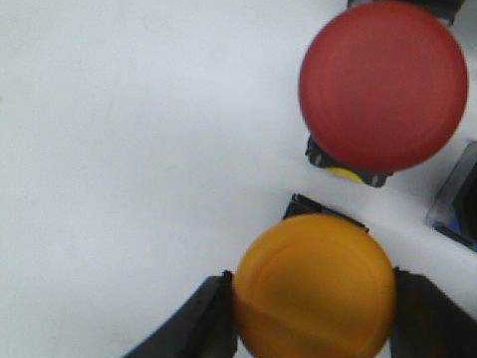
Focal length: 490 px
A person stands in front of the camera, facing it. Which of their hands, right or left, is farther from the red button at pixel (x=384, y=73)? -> right
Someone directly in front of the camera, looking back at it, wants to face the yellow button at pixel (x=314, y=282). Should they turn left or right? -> left
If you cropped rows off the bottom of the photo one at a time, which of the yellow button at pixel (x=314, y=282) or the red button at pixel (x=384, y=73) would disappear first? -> the yellow button
